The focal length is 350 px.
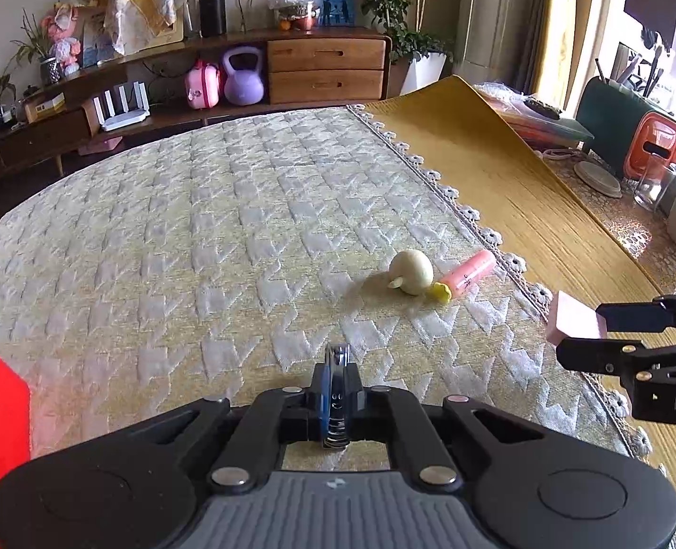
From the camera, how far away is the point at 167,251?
26.0 centimetres

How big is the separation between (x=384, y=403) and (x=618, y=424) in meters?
0.192

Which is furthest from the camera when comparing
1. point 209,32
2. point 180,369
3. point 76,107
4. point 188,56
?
point 188,56

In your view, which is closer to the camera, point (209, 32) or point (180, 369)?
point (180, 369)

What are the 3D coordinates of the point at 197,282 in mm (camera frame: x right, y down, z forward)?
(-99, 5, 237)

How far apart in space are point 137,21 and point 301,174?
154.0 centimetres

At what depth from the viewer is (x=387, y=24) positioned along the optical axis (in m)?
1.325

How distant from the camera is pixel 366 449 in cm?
16.2

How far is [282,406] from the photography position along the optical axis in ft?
0.291

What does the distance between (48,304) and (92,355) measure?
8.2cm

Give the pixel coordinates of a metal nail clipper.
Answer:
[337,388]

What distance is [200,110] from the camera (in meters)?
1.350

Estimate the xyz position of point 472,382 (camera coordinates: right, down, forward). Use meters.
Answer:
(0.079, 0.062, 0.190)

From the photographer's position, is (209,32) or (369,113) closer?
(369,113)

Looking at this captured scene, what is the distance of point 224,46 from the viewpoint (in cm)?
119.5

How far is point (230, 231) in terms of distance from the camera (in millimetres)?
277

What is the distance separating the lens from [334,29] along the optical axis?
51.79 inches

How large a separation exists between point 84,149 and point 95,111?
284 millimetres

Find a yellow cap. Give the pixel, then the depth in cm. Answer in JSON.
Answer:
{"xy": [442, 293], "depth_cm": 22.5}

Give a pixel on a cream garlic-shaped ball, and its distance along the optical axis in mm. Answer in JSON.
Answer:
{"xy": [412, 265], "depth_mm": 227}
